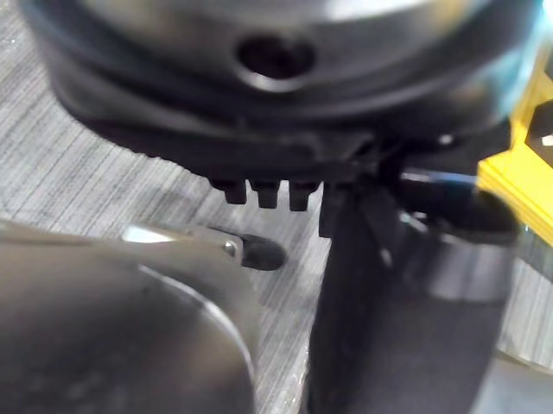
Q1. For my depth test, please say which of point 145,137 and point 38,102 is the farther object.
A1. point 38,102

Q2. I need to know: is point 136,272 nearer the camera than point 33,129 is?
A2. Yes.

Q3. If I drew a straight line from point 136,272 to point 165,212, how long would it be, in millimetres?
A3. 477

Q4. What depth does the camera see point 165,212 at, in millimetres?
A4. 537

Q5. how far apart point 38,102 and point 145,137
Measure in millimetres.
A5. 666

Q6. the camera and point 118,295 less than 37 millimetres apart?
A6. No.

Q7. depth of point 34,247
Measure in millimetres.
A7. 88

